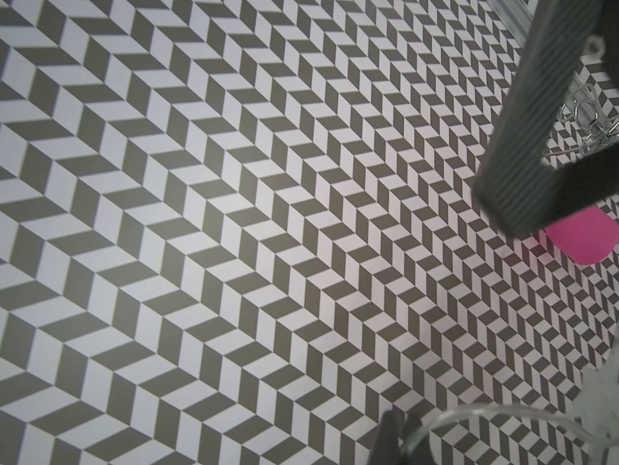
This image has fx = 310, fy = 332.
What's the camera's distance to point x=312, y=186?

Approx. 371 millimeters

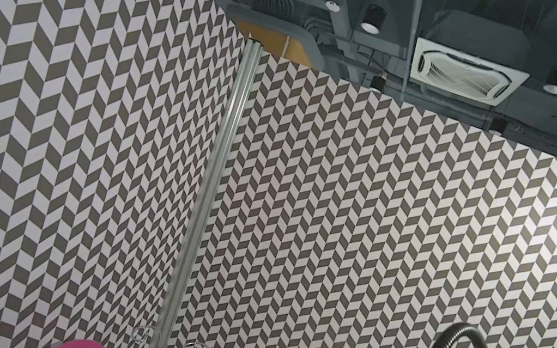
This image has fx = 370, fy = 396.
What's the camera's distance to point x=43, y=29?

Approx. 451 millimeters

